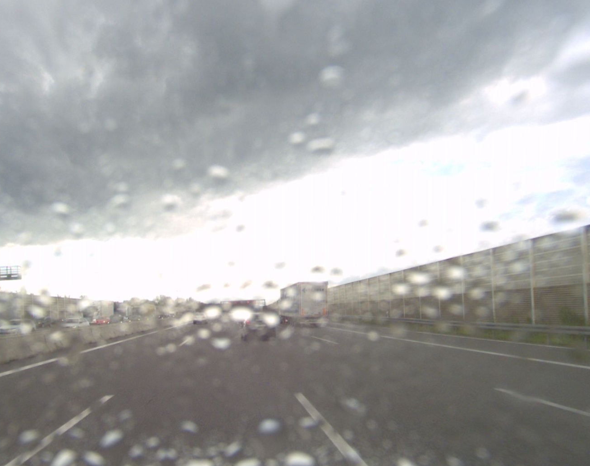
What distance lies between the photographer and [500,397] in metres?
7.64

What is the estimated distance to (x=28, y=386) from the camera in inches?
316

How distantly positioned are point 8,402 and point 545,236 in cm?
3036

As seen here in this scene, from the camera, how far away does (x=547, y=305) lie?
28815mm

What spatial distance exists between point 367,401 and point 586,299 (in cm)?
2356

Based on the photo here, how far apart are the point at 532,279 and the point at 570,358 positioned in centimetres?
1767

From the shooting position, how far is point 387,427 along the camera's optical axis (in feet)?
18.2

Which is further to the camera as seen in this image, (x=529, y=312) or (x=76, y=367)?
(x=529, y=312)

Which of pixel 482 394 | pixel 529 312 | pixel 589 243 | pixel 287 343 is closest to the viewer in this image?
pixel 482 394

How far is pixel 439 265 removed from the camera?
42.4 metres

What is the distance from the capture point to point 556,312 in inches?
1104

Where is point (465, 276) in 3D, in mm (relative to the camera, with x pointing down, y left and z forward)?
(3757, -13249, 37919)

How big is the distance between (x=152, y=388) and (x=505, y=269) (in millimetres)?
30295

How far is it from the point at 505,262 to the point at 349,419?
1195 inches

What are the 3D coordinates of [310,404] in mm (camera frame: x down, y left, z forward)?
(2691, -233, 6767)

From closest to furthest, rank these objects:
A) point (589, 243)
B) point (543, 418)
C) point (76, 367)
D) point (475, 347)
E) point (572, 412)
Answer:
1. point (543, 418)
2. point (572, 412)
3. point (76, 367)
4. point (475, 347)
5. point (589, 243)

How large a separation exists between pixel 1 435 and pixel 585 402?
8587 mm

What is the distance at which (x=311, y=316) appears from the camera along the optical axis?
1469 inches

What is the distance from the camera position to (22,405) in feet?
20.7

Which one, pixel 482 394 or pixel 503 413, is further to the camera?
pixel 482 394

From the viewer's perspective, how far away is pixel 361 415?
6.13 m

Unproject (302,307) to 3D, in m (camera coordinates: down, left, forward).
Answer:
(6.34, -0.42, 37.41)

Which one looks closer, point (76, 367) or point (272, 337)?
point (76, 367)
